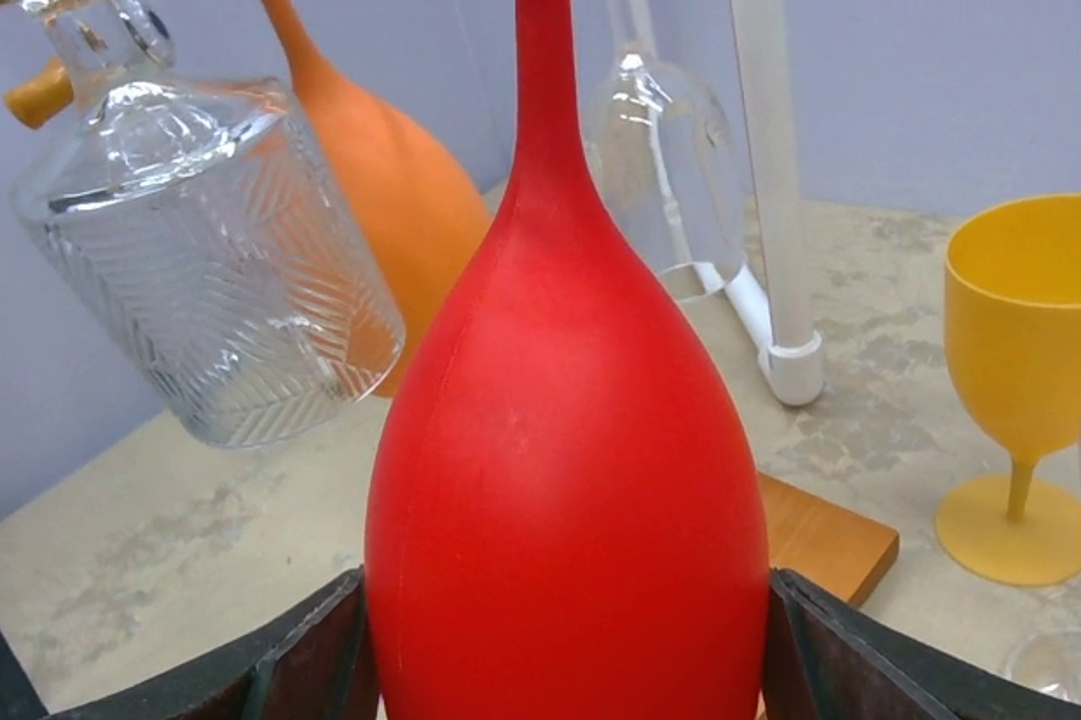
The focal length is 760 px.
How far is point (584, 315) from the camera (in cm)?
9.6
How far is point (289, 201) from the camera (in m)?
0.174
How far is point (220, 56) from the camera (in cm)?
68.4
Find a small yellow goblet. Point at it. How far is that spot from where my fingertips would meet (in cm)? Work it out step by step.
Where the fingertips would meet: pixel (575, 564), depth ≈ 14.8 cm
Small yellow goblet: pixel (1031, 252), depth ≈ 32.4 cm
Ahead = object depth - fingertip depth = 32.4 - 14.8 = 17.6 cm
Right of the fingertips ≈ 19.4 cm
Down from the fingertips ≈ -10.2 cm
Straight-line distance = √(ahead² + right² + down²) = √(17.6² + 19.4² + (-10.2)²) = 28.1 cm
